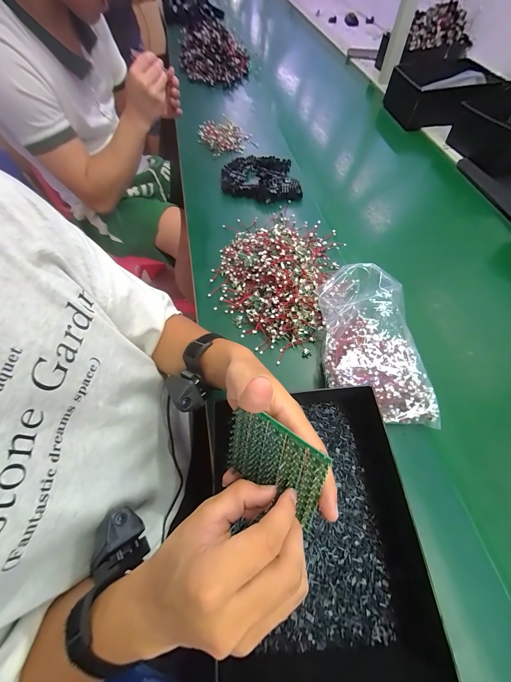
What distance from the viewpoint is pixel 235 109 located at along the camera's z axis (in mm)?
881

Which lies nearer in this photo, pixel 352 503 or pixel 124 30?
pixel 352 503

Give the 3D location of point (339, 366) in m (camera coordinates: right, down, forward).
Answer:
(0.117, 0.035, 0.355)

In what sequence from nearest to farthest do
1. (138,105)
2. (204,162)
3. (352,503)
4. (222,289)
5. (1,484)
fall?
(1,484), (352,503), (222,289), (138,105), (204,162)

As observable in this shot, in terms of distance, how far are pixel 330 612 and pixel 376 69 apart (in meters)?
1.507

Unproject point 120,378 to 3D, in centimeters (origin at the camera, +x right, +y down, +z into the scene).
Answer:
(-14.2, 3.9, 27.0)

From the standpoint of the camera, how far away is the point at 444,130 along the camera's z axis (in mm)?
764

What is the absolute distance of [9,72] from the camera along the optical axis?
48.5 centimetres

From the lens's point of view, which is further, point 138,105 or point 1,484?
point 138,105

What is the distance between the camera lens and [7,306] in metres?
0.179

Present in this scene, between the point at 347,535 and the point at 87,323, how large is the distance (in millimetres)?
332

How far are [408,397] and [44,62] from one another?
91.8cm

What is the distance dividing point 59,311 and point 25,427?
0.293 ft

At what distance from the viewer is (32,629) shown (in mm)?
210

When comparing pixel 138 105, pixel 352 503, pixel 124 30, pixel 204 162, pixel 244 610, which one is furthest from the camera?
pixel 124 30

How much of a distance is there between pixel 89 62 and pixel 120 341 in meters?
0.758

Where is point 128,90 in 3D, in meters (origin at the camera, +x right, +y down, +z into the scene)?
(-0.279, -0.549, 0.565)

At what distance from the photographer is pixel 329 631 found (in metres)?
0.240

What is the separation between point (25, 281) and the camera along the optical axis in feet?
0.626

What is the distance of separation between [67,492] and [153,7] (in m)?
2.167

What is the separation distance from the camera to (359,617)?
244 mm

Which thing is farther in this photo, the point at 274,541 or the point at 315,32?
the point at 315,32

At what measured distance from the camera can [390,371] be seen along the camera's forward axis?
333 millimetres
